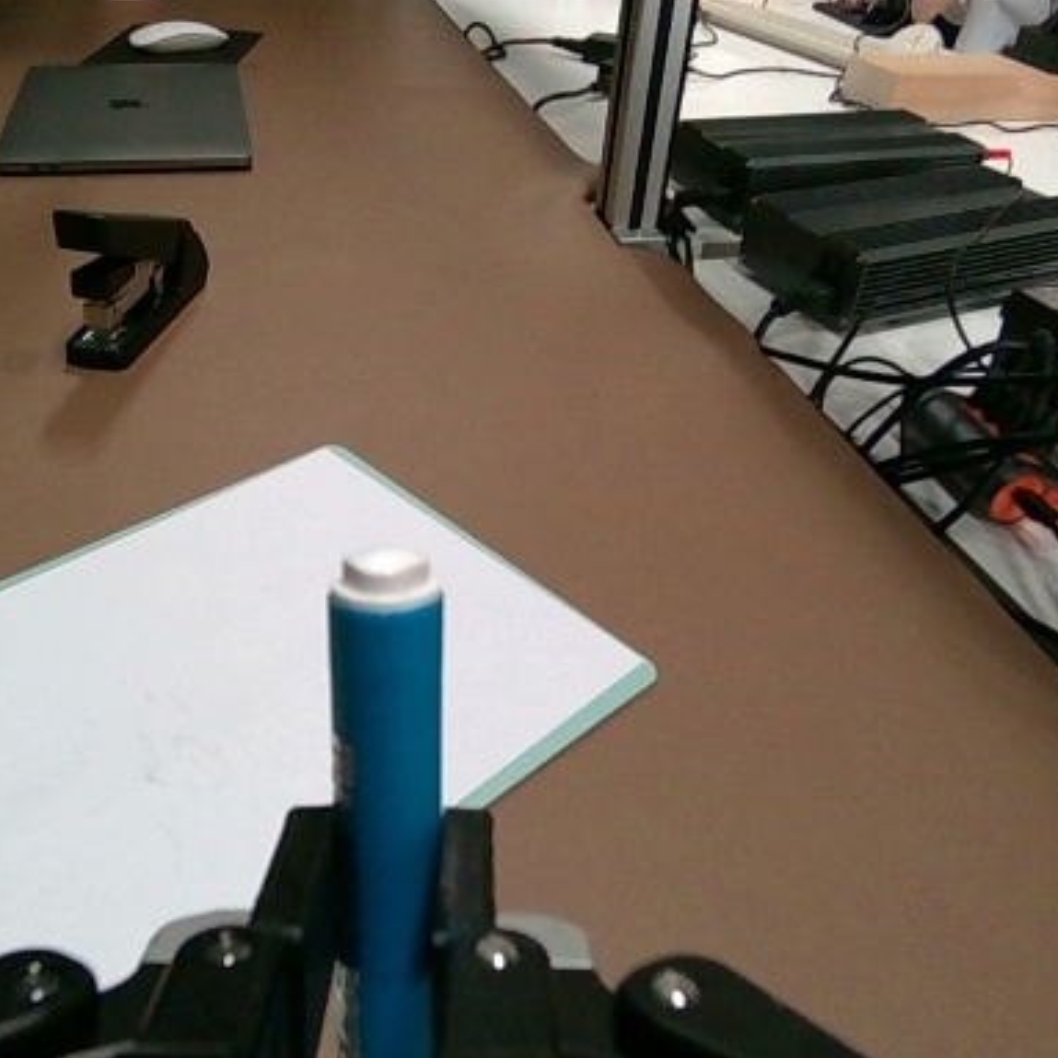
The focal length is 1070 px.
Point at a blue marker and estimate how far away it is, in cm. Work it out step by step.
Pixel: (390, 766)
Endpoints: (343, 848), (440, 848)
Size in the image = 440 - 343 = 97 px
Physical size: about 1.4 cm
Depth = focal length * physical size / size in the image = 1070 * 1.4 / 97 = 15.4 cm
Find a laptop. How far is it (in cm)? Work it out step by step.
Pixel: (122, 117)
Endpoints: (5, 121), (245, 115)
Size in the image = sqrt((245 - 5)^2 + (121 - 115)^2) = 240 px
Physical size: about 21.3 cm
Depth = focal length * physical size / size in the image = 1070 * 21.3 / 240 = 95.0 cm
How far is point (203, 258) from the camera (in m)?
0.713
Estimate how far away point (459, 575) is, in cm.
48.2
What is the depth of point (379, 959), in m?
0.154
